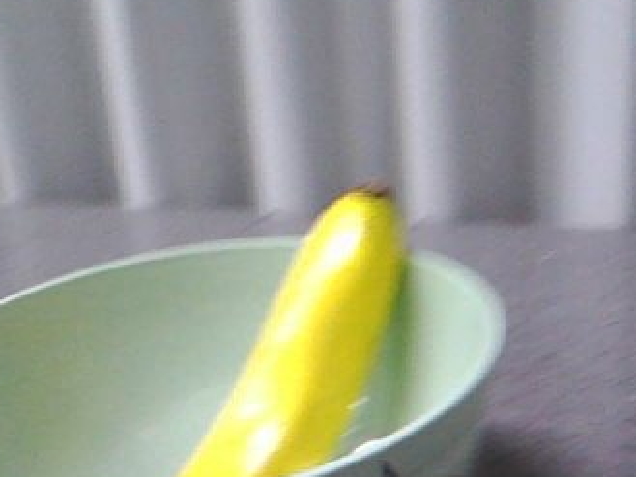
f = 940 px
does the surface at (x=611, y=358) sit closer to the lens than the surface at (x=161, y=136) does -> yep
Say the depth of the surface at (x=549, y=331). Measure in mm. -> 507 mm
I need to know which of the surface at (x=16, y=252) and the surface at (x=190, y=447) is farther from the camera. -> the surface at (x=16, y=252)
Say which is more distant from the camera: the surface at (x=364, y=149) or the surface at (x=401, y=456). -> the surface at (x=364, y=149)
